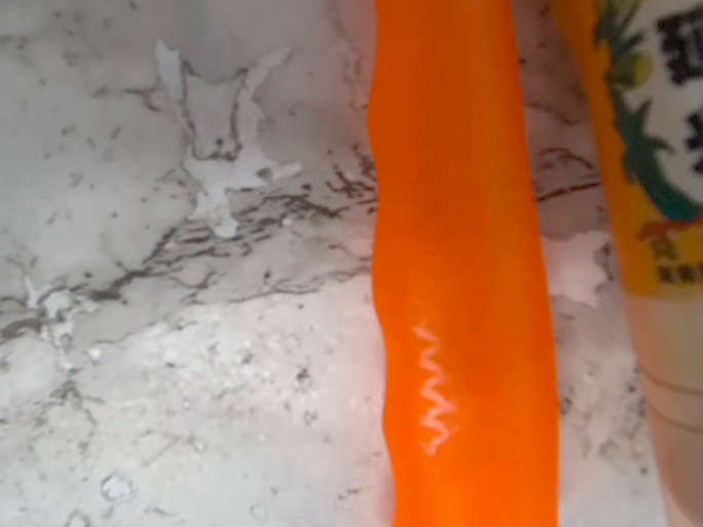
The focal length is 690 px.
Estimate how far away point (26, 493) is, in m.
0.14
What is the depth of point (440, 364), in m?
0.11
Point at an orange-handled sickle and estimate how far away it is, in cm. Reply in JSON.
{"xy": [458, 247], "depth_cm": 10.3}
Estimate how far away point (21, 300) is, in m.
0.12
